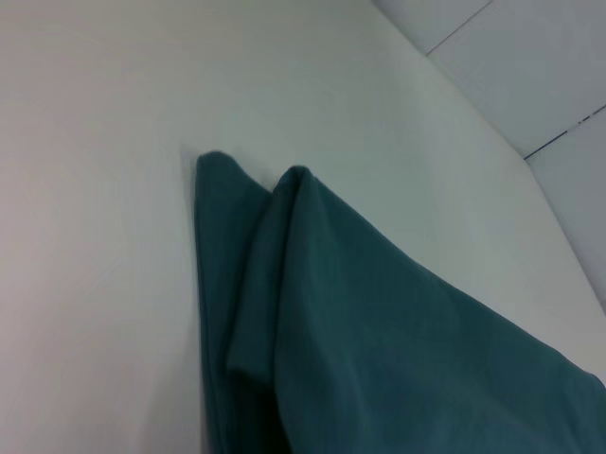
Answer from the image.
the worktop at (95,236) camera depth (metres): 0.247
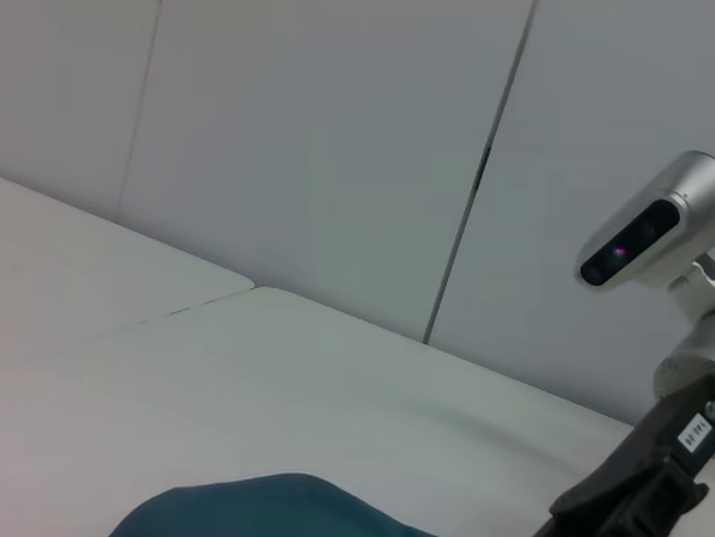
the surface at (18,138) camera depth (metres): 0.999
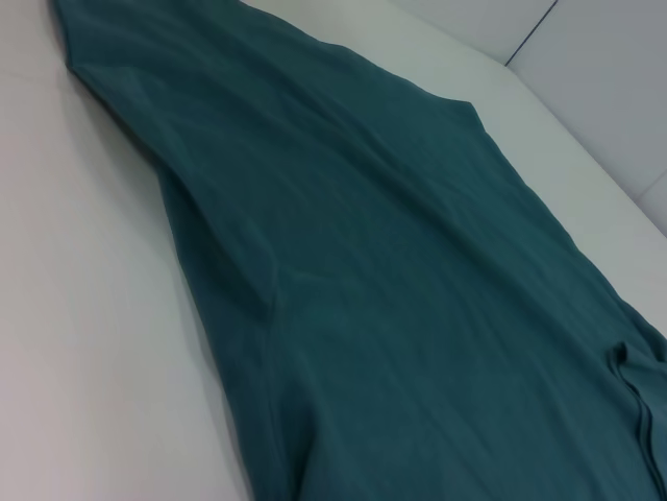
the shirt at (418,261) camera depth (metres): 0.442
